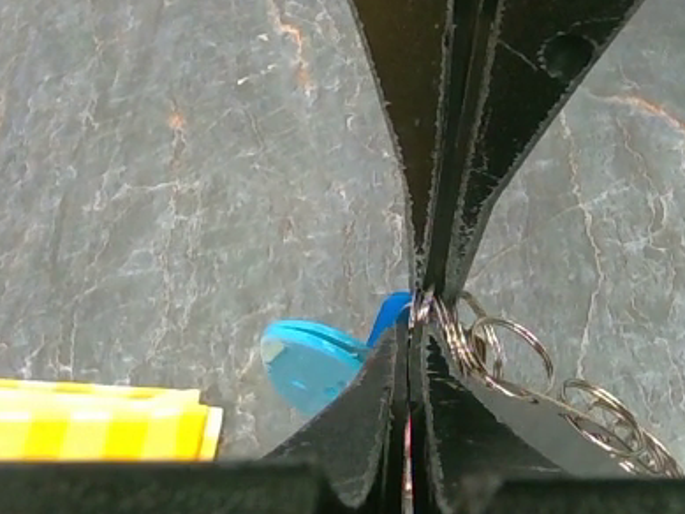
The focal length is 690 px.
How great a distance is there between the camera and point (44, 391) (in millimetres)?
417

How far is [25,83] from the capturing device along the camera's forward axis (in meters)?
0.617

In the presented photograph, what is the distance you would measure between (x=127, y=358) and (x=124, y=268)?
0.219ft

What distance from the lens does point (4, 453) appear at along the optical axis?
404 mm

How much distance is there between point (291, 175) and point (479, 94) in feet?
1.161

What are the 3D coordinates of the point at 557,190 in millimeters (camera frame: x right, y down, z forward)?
(121, -37, 380)

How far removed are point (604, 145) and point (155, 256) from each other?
0.285m

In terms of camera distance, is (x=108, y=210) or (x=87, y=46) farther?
(x=87, y=46)

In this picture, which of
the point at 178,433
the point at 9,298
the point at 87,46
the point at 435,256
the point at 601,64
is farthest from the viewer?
the point at 87,46

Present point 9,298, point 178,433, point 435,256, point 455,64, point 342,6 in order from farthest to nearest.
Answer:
point 342,6, point 9,298, point 178,433, point 435,256, point 455,64

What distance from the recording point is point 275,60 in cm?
52.5

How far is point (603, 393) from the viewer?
30.9 centimetres

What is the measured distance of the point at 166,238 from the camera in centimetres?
46.0

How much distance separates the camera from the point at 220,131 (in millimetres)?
500

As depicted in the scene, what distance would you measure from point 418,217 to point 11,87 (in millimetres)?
583

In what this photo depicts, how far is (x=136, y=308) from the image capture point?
435 mm

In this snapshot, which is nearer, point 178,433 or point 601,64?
point 178,433

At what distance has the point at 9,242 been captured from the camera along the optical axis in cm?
50.9

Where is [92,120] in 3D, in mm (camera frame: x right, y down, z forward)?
(-192, -106, 556)

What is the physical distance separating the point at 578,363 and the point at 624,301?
0.132 feet

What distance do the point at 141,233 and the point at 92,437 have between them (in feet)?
0.458

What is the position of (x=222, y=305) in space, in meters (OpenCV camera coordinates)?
(-0.069, 0.028, 0.414)

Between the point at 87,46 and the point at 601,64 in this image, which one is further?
the point at 87,46
